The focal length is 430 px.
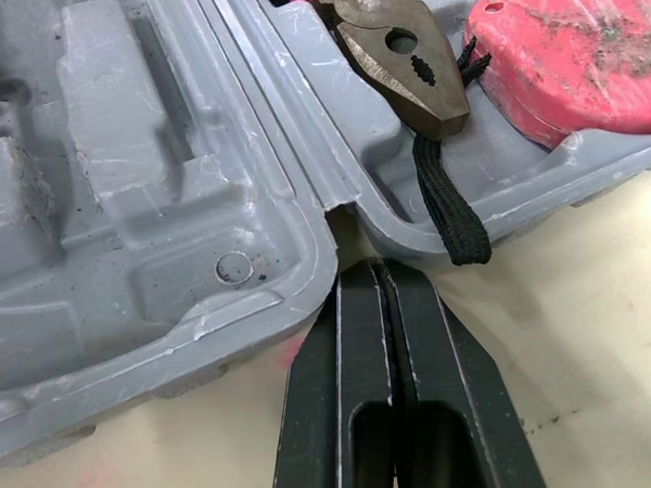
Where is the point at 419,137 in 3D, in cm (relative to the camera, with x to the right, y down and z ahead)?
(2.3, -2.6, 10.1)

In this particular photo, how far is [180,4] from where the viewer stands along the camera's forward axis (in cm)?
11.0

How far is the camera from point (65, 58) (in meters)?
0.10

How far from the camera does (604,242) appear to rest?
4.30 inches

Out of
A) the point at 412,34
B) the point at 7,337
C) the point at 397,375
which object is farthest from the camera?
the point at 412,34

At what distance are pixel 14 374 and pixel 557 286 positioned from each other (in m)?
0.12

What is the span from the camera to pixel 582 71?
9.6 cm

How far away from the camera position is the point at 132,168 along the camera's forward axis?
0.292 feet

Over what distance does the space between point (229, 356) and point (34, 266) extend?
0.167 feet

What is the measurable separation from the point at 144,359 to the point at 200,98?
0.201 feet

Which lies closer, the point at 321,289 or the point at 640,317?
the point at 321,289

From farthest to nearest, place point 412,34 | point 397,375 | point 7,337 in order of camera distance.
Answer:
point 412,34 → point 7,337 → point 397,375

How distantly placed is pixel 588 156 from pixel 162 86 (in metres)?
0.10

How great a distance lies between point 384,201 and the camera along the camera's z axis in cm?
8.5

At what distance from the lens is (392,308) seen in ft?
0.25

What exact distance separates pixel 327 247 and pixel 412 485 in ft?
0.13

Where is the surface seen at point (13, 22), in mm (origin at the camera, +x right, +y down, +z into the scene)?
(-89, -63, 123)

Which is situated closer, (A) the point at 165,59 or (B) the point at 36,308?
(B) the point at 36,308

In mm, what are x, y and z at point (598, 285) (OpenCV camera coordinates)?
(70, 11, 106)

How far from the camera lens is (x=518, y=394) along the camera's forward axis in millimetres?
94

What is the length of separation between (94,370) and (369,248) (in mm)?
58

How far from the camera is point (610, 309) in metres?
0.10

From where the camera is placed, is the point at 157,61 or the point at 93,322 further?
the point at 157,61
